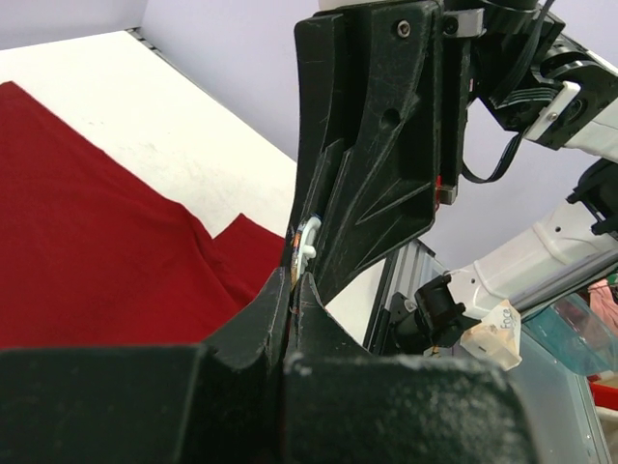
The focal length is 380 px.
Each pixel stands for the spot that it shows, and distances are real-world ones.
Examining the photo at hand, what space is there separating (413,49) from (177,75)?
746 mm

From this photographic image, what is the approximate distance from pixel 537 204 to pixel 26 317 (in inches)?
32.81

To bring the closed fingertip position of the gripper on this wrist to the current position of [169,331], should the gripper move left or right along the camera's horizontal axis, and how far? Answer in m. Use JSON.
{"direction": "left", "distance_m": 0.153}

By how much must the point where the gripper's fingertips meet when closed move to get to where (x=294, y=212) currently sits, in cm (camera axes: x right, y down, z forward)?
(-0.1, -2.8, 1.7)

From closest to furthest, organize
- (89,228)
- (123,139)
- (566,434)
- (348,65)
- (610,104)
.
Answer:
(348,65) → (610,104) → (89,228) → (123,139) → (566,434)

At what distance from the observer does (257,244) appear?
1.942ft

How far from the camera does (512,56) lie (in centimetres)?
22.5

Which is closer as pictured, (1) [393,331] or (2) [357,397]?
(2) [357,397]

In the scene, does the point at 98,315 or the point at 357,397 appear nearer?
the point at 357,397

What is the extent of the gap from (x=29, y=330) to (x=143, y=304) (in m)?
0.109

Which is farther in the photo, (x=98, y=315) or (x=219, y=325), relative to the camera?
(x=219, y=325)

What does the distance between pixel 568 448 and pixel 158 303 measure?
790 millimetres

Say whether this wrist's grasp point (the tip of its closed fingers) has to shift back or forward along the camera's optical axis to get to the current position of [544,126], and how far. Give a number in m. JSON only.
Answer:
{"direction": "forward", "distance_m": 0.090}

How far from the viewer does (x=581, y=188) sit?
429 mm

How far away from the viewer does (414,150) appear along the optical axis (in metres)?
0.171

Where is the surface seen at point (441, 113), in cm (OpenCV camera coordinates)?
(6.0, -5.5, 16.9)

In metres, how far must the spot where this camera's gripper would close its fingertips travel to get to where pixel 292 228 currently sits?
0.025

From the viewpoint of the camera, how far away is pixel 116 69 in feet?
2.228

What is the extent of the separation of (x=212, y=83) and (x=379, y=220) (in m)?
0.783

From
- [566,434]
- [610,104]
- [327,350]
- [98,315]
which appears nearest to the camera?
[327,350]

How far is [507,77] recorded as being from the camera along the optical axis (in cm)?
22.7

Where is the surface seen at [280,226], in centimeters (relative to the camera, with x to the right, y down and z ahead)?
(-4.5, -1.7, 65.5)

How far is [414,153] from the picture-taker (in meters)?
0.171

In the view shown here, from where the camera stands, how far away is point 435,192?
0.593 feet

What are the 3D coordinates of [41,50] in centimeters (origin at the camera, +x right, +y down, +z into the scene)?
(-43.0, -29.9, 60.6)

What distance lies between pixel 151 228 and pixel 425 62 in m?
0.440

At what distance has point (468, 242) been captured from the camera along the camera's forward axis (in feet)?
2.746
